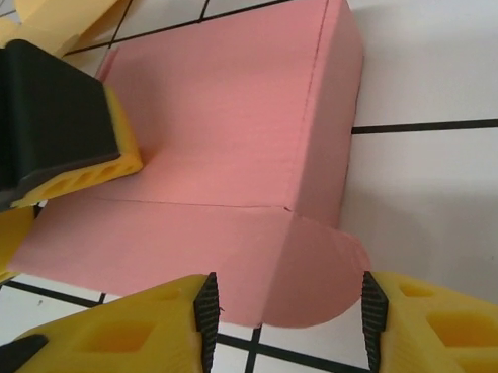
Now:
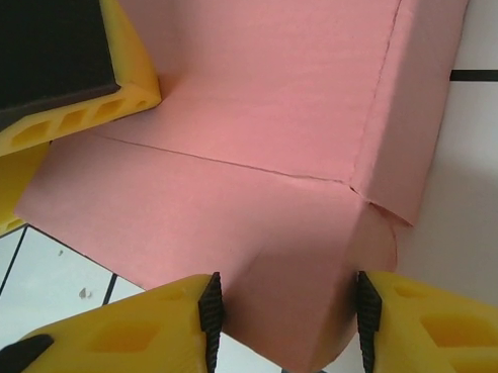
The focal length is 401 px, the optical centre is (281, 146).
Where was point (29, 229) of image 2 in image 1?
[4, 288]
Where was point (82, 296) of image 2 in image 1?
hidden
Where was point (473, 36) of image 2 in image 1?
[361, 111]
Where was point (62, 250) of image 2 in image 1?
[41, 300]
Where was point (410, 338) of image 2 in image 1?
on the gripper
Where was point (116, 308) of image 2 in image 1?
on the gripper
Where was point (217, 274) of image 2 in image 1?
on the gripper
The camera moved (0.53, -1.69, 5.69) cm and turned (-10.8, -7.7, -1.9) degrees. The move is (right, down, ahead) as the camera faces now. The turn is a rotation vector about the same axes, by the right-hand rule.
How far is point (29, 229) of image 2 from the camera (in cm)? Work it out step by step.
Match in image 1: (4, 288)
Lens distortion: small
Corrected for the turn = (4, 288) rotated by (10.8, 7.7, 1.9) degrees = (84, 193)
Shift in x = 84 - 29 = 55 px
Pixels from centre = 84 - 281 = -197 px
Depth = (focal length * move right - pixels from centre * move ahead) / shift = (401 * 0.53 - (-197) * 5.69) / 55 = (212.53 - (-1120.93)) / 55 = 1333.46 / 55 = 24.2 cm
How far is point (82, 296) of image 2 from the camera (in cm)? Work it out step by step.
Match in image 1: hidden, so can't triangulate
Estimated depth ~ 19.3 cm
